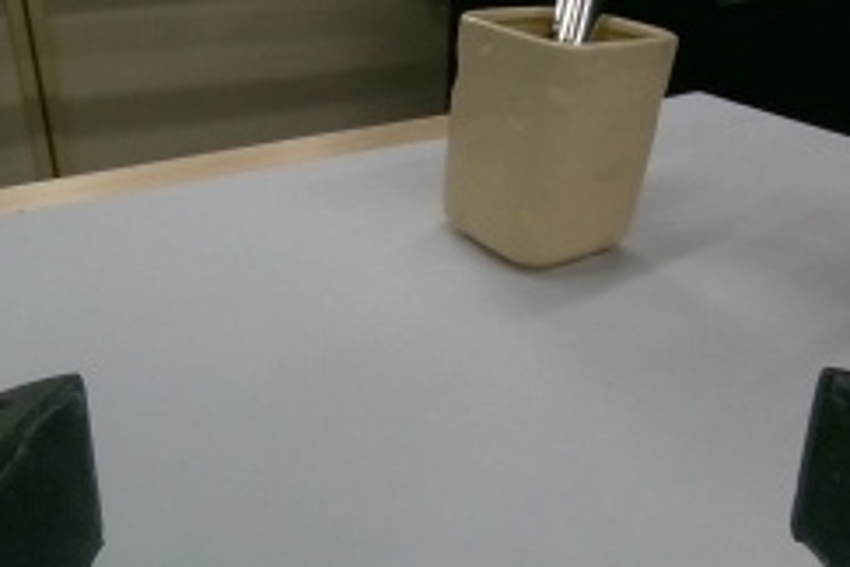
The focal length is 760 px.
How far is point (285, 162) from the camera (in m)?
0.548
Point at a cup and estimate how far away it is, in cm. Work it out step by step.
Pixel: (554, 117)
Edge pixels: (535, 263), (566, 48)
Size in pixels = √((566 − 535)² + (263 − 48)²) = 217 px
True size ≈ 9.9 cm
Distance from the camera = focal length × true size / size in pixels = 760 × 9.9 / 217 = 34.7 cm
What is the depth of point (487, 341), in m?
0.323
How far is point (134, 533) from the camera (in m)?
0.225
